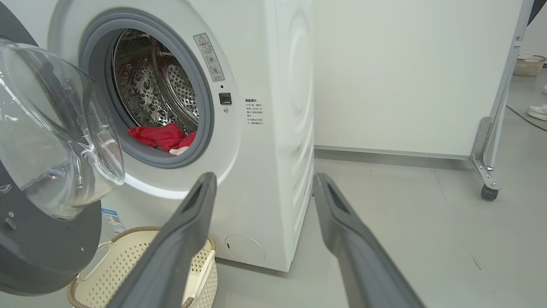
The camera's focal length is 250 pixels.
| distance camera to point (204, 278) (millimeters) | 469 |
| point (317, 146) depth from viewpoint (millimeters) | 1125 |
| point (501, 176) observed depth (millimeters) | 986 |
